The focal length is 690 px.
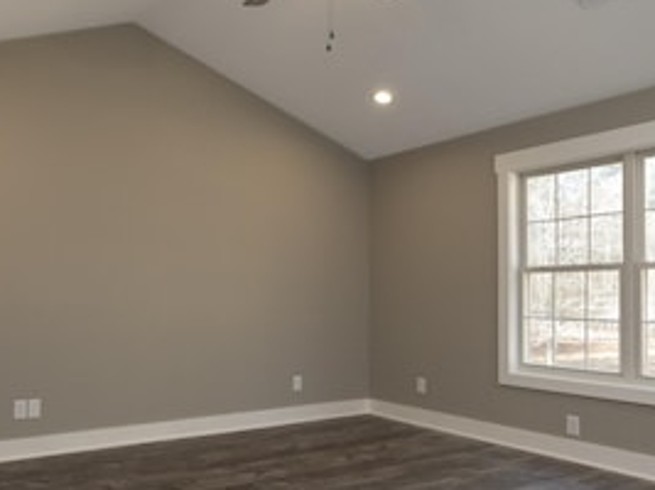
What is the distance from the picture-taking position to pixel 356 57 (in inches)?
196

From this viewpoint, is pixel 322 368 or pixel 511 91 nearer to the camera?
pixel 511 91

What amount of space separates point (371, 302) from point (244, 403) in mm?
1600

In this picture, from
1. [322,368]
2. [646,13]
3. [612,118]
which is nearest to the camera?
[646,13]

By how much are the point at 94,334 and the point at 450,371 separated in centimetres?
288

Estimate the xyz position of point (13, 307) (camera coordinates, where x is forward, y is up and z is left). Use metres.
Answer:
(4.38, -0.43, 2.16)

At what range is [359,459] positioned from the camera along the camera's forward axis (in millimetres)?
4756

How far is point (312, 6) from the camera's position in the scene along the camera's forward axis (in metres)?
4.50

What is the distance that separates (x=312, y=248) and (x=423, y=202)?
39.7 inches

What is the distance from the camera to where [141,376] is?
4982 mm

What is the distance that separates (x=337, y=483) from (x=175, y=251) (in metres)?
2.14

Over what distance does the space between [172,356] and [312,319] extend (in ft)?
4.60

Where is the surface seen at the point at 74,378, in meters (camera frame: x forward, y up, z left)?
(4.64, -0.96, 1.81)

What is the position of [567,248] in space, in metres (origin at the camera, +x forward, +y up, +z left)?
(5.32, -0.03, -1.66)

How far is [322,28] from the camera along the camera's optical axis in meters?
4.72

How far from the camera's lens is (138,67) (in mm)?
5070

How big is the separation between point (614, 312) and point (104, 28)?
4.10 m

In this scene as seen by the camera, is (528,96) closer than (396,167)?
Yes

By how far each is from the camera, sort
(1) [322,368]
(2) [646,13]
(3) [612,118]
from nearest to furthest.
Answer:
(2) [646,13] < (3) [612,118] < (1) [322,368]

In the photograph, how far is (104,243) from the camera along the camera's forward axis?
4.84m

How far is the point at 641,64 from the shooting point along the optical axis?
177 inches

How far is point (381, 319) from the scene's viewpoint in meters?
6.39
